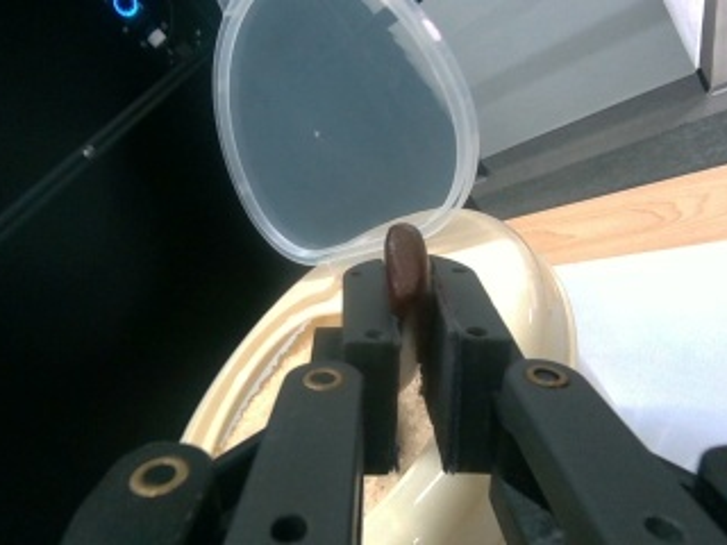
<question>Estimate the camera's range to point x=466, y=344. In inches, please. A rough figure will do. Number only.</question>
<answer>3</answer>
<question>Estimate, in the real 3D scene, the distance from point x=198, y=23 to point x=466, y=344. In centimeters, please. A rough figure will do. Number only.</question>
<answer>153</answer>
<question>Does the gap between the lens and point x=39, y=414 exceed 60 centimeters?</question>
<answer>Yes.</answer>
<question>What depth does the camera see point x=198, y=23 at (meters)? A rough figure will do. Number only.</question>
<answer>1.36</answer>
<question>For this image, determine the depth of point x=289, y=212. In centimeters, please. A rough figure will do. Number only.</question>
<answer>27</answer>
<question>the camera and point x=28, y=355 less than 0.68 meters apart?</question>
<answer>No.</answer>
